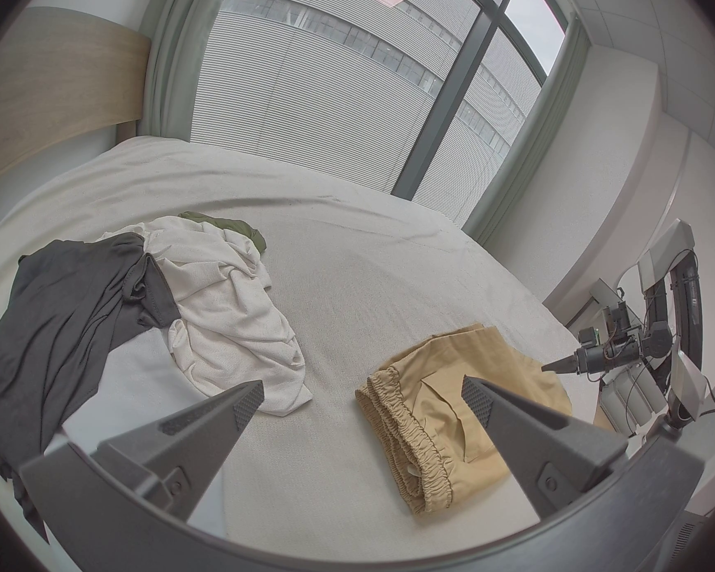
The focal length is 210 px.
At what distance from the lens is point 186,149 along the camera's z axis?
59.6cm

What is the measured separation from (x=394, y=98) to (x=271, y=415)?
146.6 cm

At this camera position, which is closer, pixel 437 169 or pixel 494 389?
pixel 494 389

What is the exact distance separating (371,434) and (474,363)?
21.6 centimetres

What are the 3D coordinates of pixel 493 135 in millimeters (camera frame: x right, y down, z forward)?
(1013, -1106, 1187)

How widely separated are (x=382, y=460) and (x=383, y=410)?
0.055 metres

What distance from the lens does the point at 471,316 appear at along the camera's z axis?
0.463 metres

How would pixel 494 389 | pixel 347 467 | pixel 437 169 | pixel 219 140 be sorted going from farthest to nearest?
pixel 437 169, pixel 219 140, pixel 347 467, pixel 494 389

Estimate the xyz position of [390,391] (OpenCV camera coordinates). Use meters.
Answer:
(0.034, 0.110, 0.209)

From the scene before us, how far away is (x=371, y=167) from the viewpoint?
1215 mm

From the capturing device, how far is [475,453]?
0.591 ft

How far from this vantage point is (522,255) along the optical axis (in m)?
1.547

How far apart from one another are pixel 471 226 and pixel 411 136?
2.946 feet

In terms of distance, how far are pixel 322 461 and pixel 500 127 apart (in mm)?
2000

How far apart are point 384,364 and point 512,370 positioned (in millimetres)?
238

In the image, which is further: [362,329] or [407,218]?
[407,218]

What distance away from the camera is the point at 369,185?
1.296 meters

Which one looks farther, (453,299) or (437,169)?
(437,169)

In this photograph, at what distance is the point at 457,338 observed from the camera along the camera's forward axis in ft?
1.065

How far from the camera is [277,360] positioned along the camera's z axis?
0.209 metres

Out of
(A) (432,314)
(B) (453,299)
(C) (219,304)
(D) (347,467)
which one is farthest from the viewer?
(B) (453,299)

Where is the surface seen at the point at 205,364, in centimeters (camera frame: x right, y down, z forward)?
(-14.1, 7.4, 16.6)

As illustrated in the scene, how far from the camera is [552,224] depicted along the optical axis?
51.62 inches
